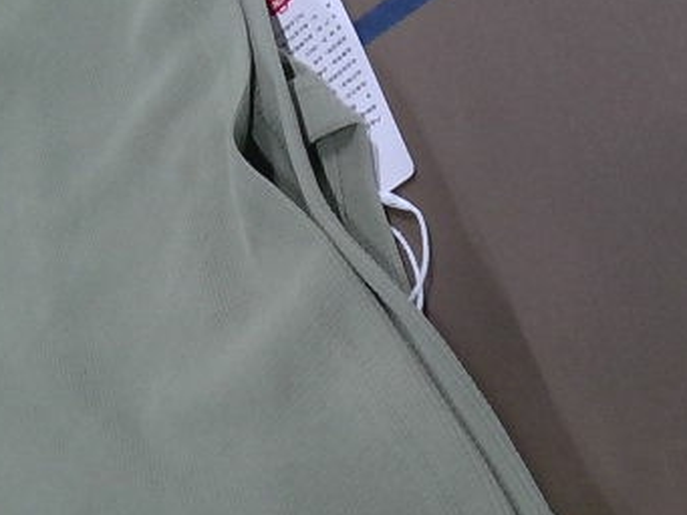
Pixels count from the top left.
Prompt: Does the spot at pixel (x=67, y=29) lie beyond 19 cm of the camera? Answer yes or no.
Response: Yes.

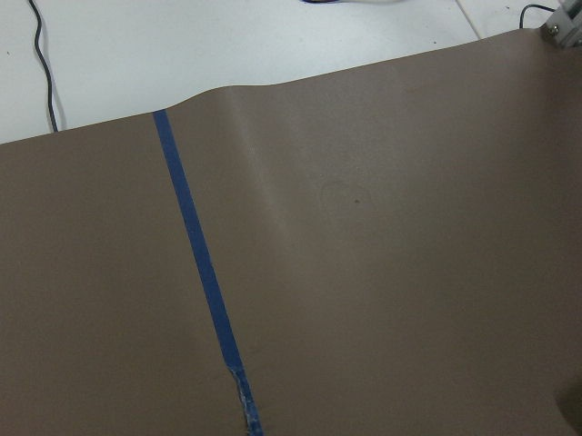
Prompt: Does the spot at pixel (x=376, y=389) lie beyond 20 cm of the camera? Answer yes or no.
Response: Yes.

